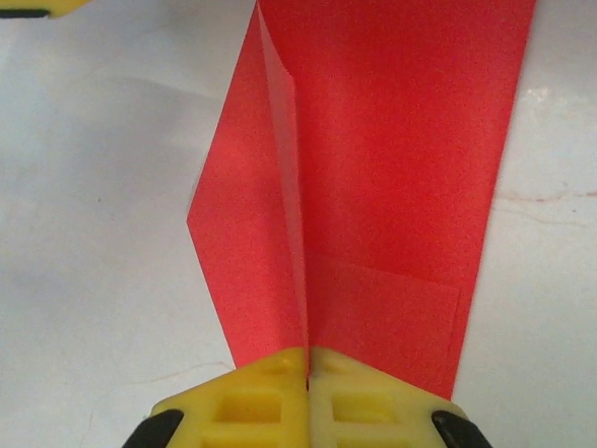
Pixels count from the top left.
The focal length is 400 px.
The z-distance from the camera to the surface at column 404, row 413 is 6.4 centimeters.
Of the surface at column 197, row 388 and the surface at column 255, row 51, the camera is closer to the surface at column 197, row 388.
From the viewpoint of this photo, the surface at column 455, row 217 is 9.9 centimeters away.
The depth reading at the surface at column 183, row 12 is 17.6 centimeters.
